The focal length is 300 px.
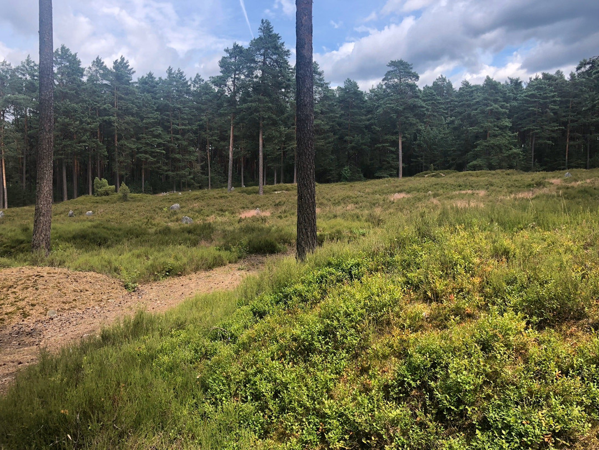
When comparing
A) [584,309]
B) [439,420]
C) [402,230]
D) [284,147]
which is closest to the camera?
[439,420]

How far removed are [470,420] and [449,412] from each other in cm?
14

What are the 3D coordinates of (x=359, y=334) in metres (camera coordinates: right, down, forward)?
(0.67, 1.21, 3.35)

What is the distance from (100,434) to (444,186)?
28.4 meters

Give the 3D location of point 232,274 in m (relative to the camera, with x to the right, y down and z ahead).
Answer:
(-1.85, 1.35, 8.33)

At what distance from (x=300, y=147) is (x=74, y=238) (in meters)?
9.92

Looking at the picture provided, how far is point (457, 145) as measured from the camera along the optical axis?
50.4 meters

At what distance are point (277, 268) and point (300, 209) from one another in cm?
174

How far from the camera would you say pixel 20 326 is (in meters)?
5.50

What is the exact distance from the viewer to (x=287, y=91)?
34339mm

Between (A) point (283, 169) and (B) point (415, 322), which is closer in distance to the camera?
(B) point (415, 322)

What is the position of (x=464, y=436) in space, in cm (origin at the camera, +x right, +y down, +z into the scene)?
(118, 151, 216)

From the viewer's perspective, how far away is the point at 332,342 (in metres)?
3.38

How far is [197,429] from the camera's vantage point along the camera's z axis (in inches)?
104

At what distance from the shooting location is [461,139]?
1996 inches

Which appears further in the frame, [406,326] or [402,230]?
[402,230]

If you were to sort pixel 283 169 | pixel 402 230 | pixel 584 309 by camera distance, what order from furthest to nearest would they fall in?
pixel 283 169, pixel 402 230, pixel 584 309

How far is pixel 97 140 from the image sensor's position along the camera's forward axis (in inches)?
1626

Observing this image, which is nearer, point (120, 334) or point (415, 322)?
point (415, 322)

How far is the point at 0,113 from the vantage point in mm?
35910

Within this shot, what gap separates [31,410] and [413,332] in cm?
376

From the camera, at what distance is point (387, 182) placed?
36444 mm

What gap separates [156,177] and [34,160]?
1768 centimetres
